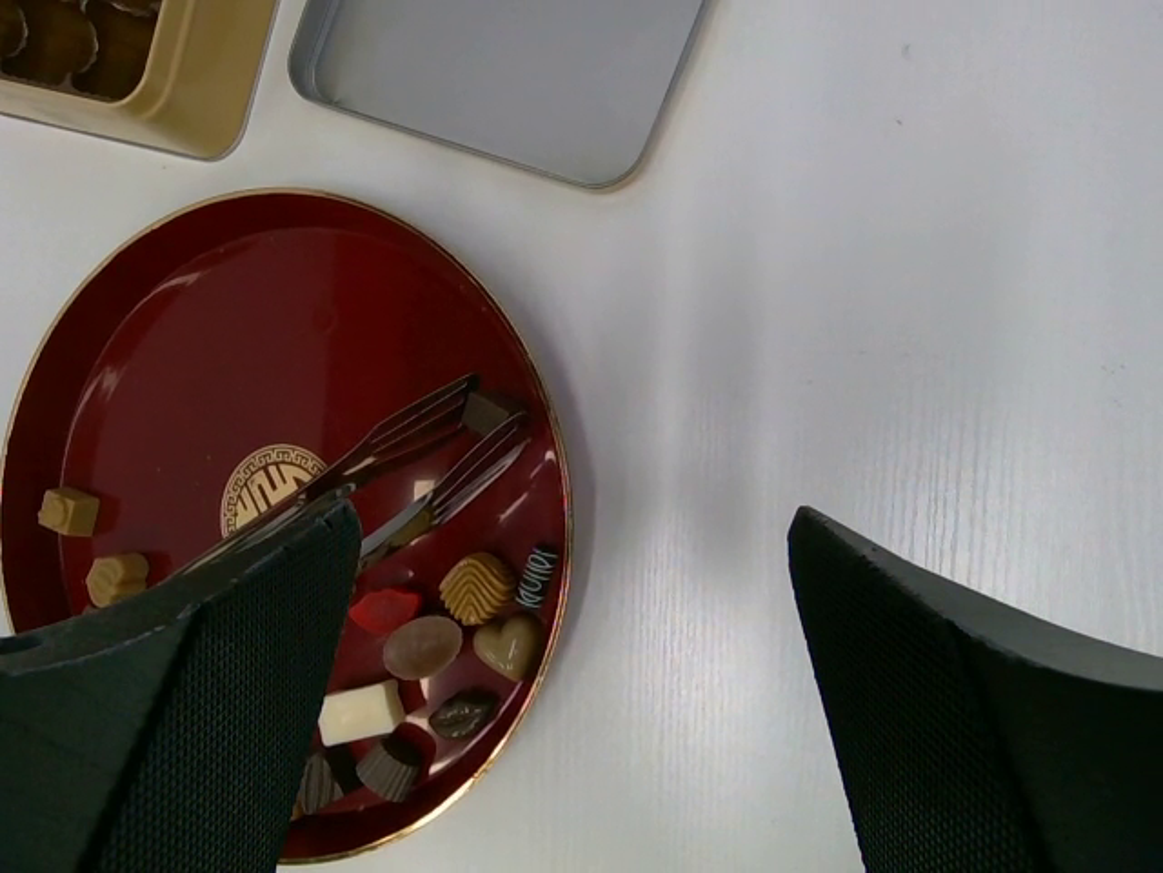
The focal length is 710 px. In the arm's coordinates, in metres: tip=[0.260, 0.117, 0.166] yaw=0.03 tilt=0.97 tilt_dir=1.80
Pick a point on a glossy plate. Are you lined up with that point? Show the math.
Glossy plate: pixel (240, 344)
Going straight down, the gripper lands at: (678, 503)
Error right in the picture ≈ -0.215 m
Error up in the picture ≈ 0.075 m
Picture right, in the arm's axes = (cos(yaw), sin(yaw)) = (cos(0.03), sin(0.03)) = (1.000, 0.030)
Picture up, in the arm's axes = (-sin(yaw), cos(yaw)) = (-0.030, 1.000)
Move = error right · picture right + error up · picture up = -0.215 · (1.000, 0.030) + 0.075 · (-0.030, 1.000) = (-0.217, 0.069) m
Goal = tip + move = (0.260, 0.117) + (-0.217, 0.069) = (0.043, 0.186) m
Distance to move = √((-0.217)² + 0.069²) = 0.228 m
Lined up (within 0.02 m)? 0.228 ≥ 0.02, so no
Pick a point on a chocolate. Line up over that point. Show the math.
Chocolate: pixel (462, 717)
Going straight down, the gripper lands at: (678, 503)
Error right in the picture ≈ -0.091 m
Error up in the picture ≈ -0.092 m
Picture right, in the arm's axes = (cos(yaw), sin(yaw)) = (cos(0.03), sin(0.03)) = (1.000, 0.030)
Picture up, in the arm's axes = (-sin(yaw), cos(yaw)) = (-0.030, 1.000)
Move = error right · picture right + error up · picture up = -0.091 · (1.000, 0.030) + (-0.092) · (-0.030, 1.000) = (-0.088, -0.095) m
Goal = tip + move = (0.260, 0.117) + (-0.088, -0.095) = (0.172, 0.022) m
Distance to move = √((-0.088)² + (-0.095)²) = 0.129 m
Lined up to begin with (within 0.02 m)? 0.129 ≥ 0.02, so no
